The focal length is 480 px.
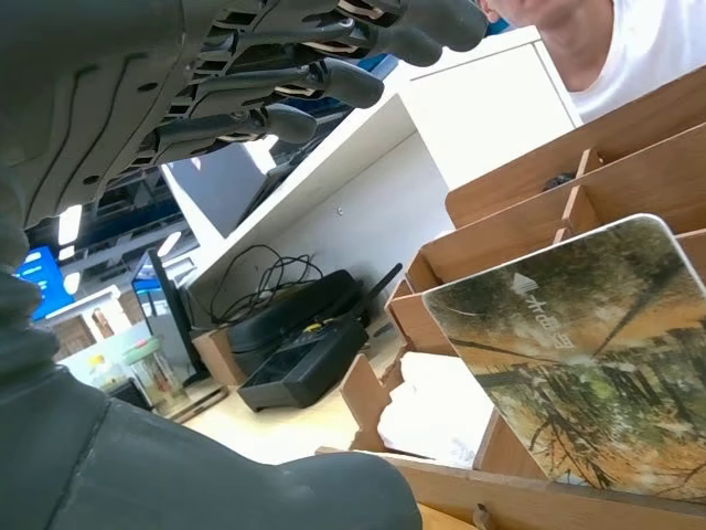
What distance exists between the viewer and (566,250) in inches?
2.59

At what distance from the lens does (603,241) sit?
62mm

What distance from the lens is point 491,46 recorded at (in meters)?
0.37

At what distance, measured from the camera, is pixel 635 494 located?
0.08m

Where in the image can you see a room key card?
[619, 366]
